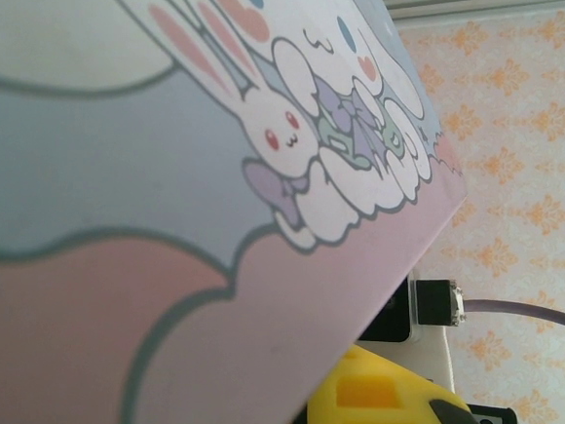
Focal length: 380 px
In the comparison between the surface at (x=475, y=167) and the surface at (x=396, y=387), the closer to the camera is the surface at (x=396, y=387).
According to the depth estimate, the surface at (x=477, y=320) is 0.587 m from the camera.
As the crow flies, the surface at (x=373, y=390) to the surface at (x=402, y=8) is 0.725 m.
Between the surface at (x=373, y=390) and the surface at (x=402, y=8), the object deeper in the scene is the surface at (x=402, y=8).
